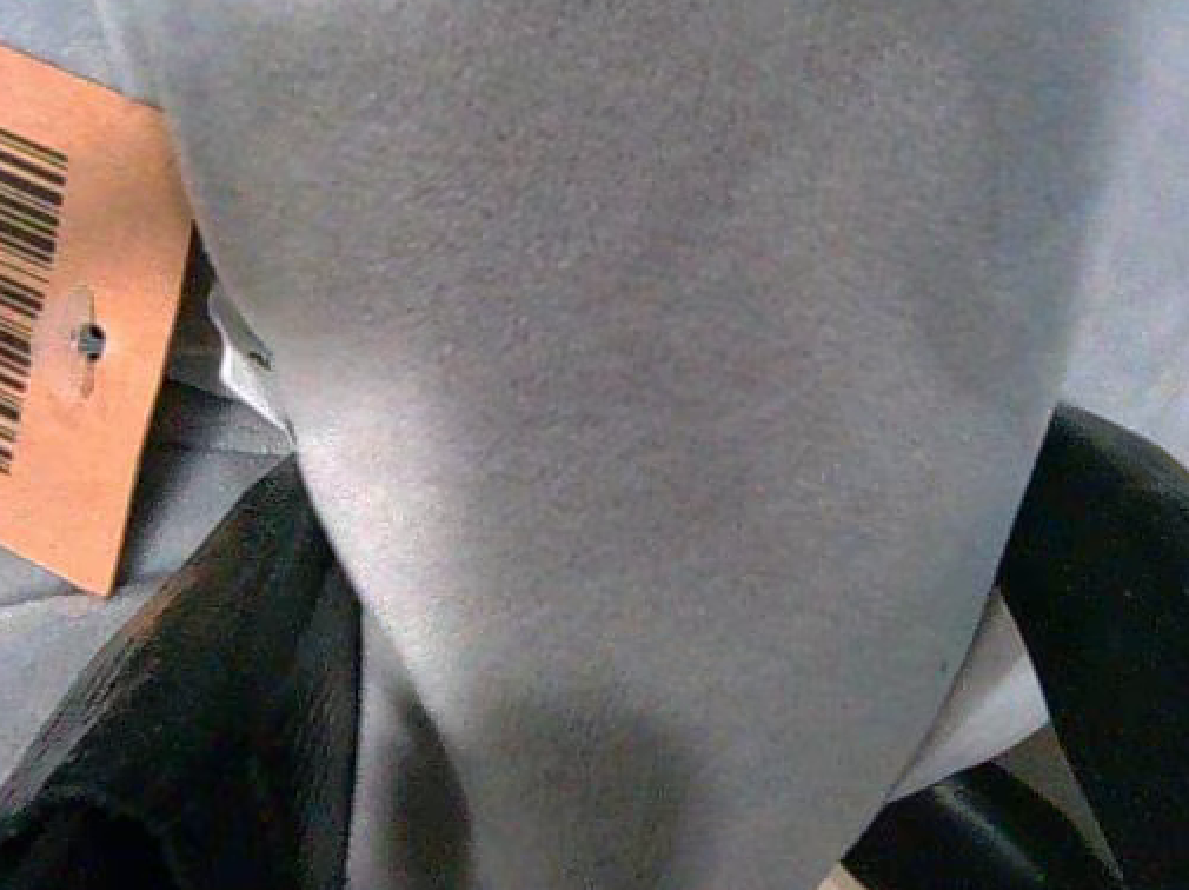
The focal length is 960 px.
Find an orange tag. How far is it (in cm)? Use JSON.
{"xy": [34, 210], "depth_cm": 9.0}
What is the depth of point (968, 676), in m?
0.09
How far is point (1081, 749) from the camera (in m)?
0.08
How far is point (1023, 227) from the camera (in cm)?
7.3
